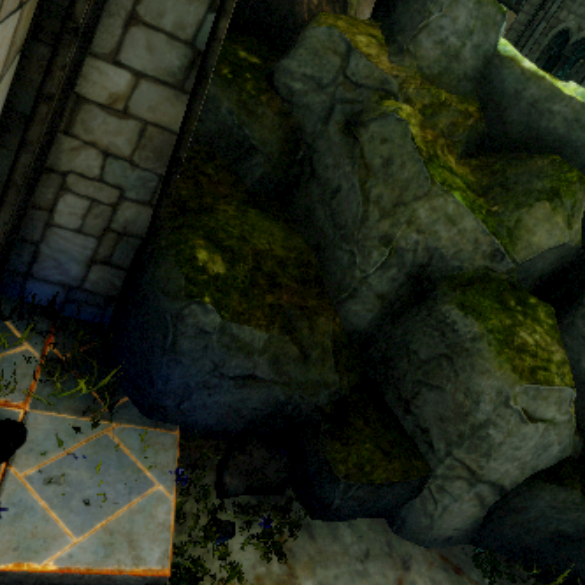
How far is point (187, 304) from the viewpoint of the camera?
469cm

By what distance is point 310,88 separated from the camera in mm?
6054

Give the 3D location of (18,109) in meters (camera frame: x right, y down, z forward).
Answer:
(-1.92, -1.35, 4.35)

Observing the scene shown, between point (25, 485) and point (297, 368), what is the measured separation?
2086 millimetres

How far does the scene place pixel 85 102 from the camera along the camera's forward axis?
4.48 meters

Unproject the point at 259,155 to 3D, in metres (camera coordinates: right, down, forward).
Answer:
(-0.33, -1.53, 6.24)

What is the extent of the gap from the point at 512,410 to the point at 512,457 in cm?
55

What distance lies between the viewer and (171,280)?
4.77m

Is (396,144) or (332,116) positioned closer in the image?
(396,144)

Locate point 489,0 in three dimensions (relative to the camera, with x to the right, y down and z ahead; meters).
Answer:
(2.13, -3.17, 5.48)

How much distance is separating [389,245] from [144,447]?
2.58m

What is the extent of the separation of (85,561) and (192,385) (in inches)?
54.3

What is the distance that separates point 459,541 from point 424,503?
81 centimetres

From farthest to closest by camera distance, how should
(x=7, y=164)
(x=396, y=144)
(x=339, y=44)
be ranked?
(x=339, y=44) > (x=396, y=144) > (x=7, y=164)

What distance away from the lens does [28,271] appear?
5.40m

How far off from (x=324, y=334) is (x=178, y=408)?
1.36m

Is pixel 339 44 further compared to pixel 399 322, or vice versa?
pixel 339 44

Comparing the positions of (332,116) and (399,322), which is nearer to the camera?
(399,322)

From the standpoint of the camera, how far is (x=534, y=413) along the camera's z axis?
4.68 metres

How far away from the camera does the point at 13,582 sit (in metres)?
4.09

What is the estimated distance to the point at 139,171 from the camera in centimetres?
487

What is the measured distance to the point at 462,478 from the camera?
5066 millimetres

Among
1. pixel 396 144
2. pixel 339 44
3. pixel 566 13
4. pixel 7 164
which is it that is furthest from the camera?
pixel 566 13
